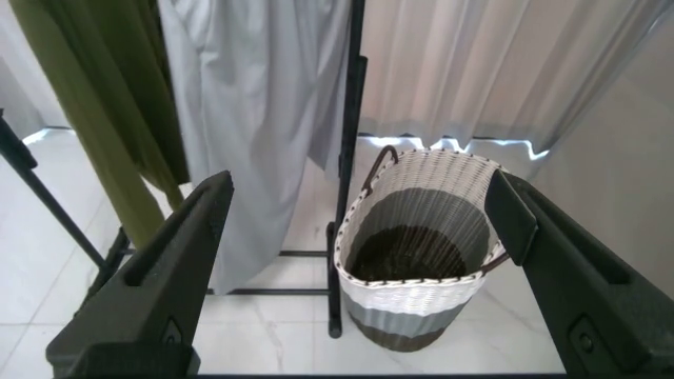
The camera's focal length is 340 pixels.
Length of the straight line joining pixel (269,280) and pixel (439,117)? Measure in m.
Somewhere around 1.019 metres.

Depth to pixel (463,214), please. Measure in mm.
Pixel (463,214) sits about 1021 millimetres away.

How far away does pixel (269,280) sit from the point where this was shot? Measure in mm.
I'd estimate 1105 millimetres.

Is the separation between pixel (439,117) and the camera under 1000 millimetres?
no

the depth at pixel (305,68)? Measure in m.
Around 0.587 metres.

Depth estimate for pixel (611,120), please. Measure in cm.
115.0 centimetres, roughly.

